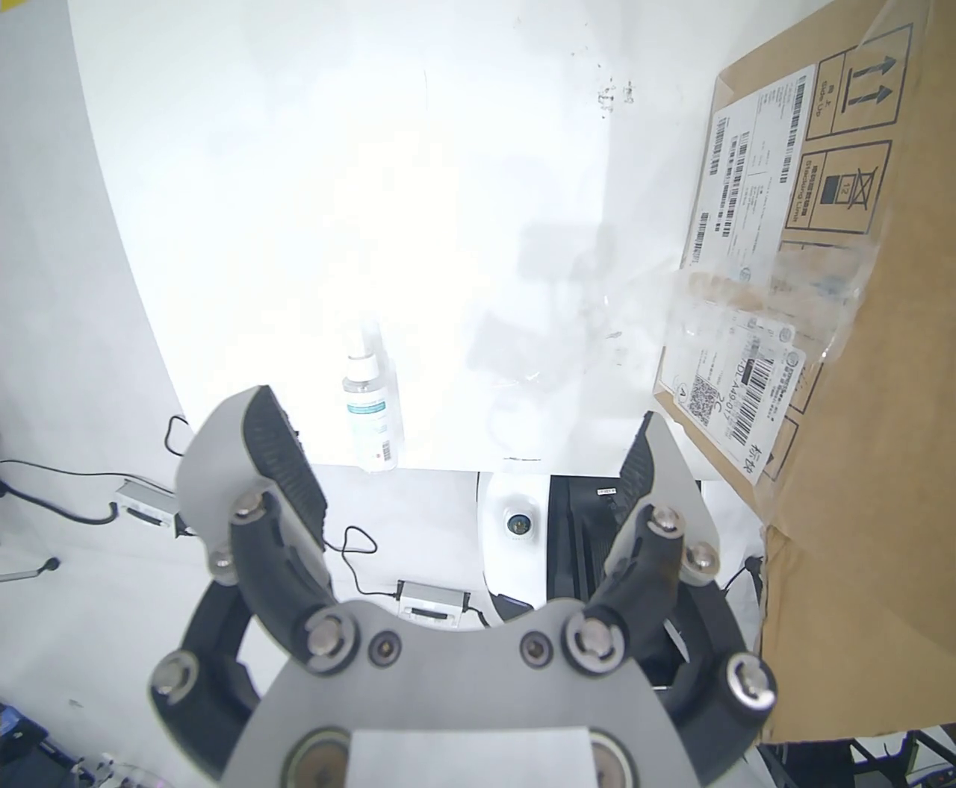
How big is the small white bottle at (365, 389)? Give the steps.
True size ≈ 13.1 cm
Endpoints: (354, 331), (380, 470)
Apparent size = sqrt((380 - 354)^2 + (470 - 331)^2) = 141 px
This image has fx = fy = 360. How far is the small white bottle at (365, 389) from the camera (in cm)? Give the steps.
Depth = focal length * true size / apparent size = 360 * 13.1 / 141 = 33.4 cm
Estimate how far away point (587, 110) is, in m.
0.23
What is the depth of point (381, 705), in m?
0.05
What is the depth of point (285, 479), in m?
0.09
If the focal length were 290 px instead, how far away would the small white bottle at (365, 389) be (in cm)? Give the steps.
Depth = focal length * true size / apparent size = 290 * 13.1 / 141 = 26.9 cm
